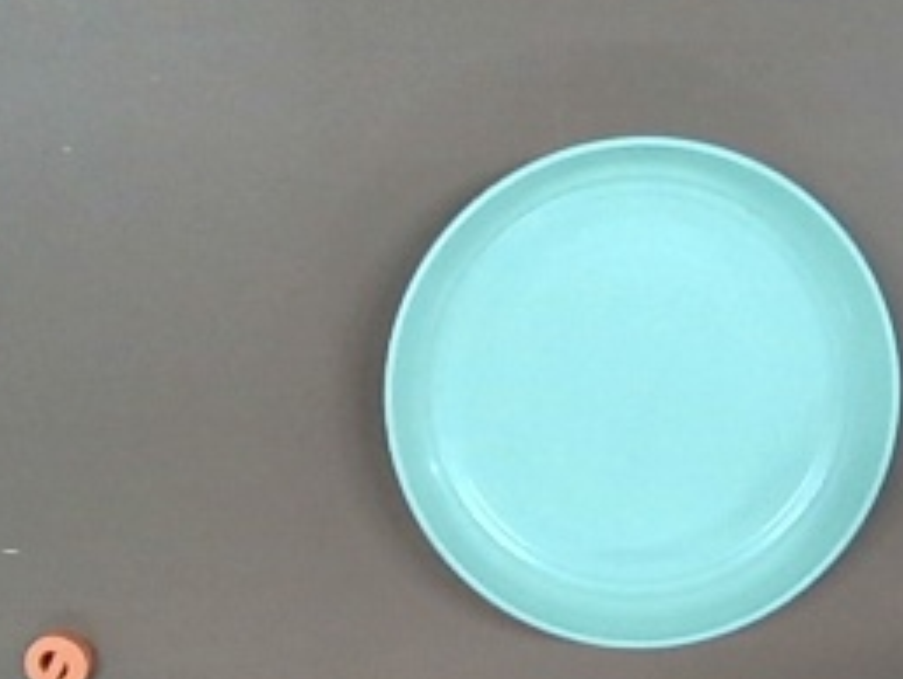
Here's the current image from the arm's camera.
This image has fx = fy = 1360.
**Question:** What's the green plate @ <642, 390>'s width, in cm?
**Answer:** It measures about 19.9 centimeters.

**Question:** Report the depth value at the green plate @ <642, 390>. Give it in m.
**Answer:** About 0.541 meters.

